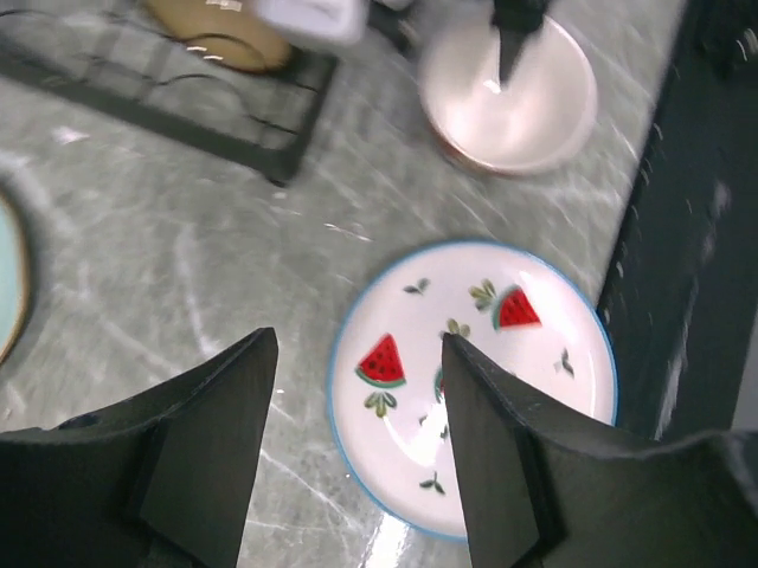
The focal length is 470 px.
Is 50 centimeters more than the distance from the fingertips to the white watermelon-print plate at [490, 292]? -> yes
